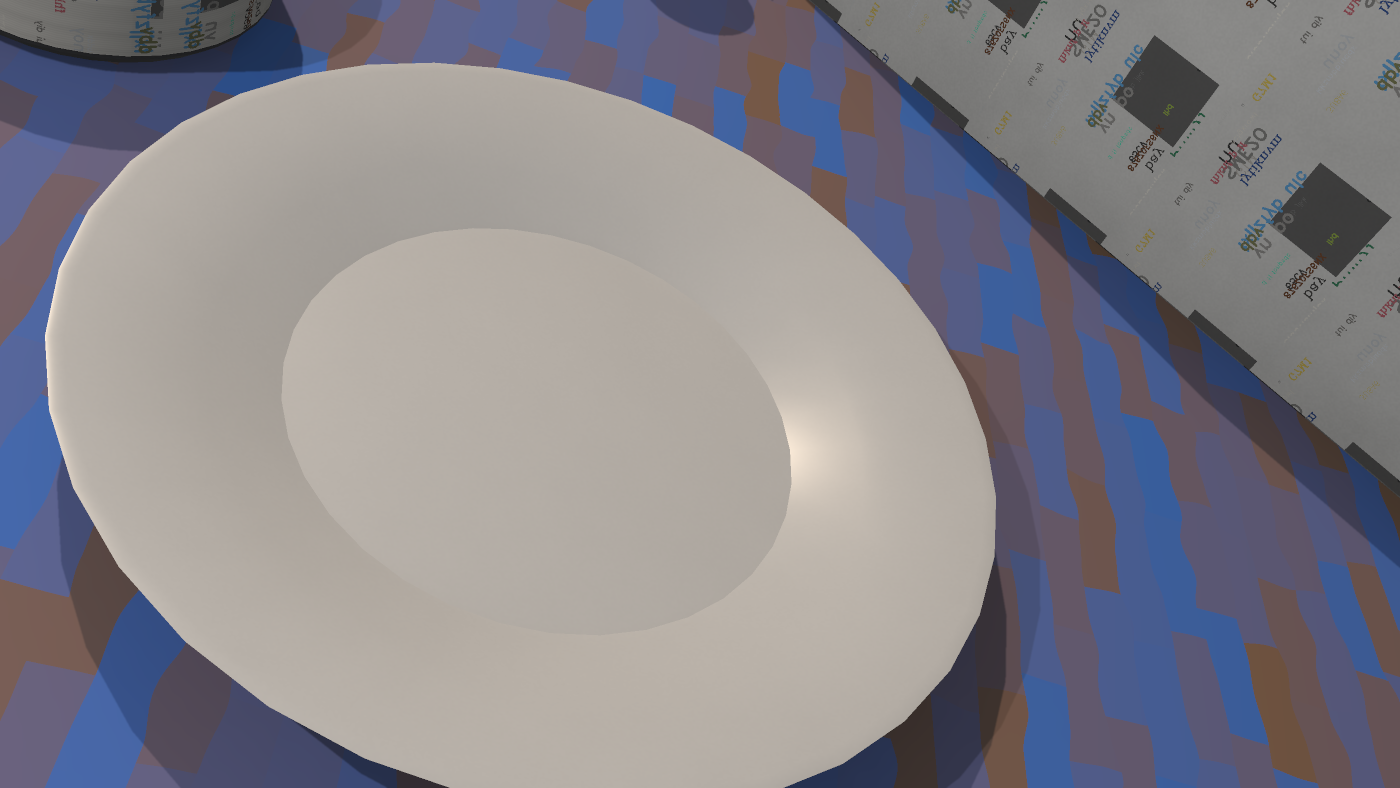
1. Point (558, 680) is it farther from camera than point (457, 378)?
no
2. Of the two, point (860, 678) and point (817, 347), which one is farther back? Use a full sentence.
Given point (860, 678) and point (817, 347), the farther one from the lens is point (817, 347).
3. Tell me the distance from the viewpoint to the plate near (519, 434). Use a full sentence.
The plate near (519, 434) is at a depth of 11.0 in.
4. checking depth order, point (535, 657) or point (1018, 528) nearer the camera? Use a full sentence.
Comparing how far point (535, 657) and point (1018, 528) are from the camera, the nearer is point (535, 657).
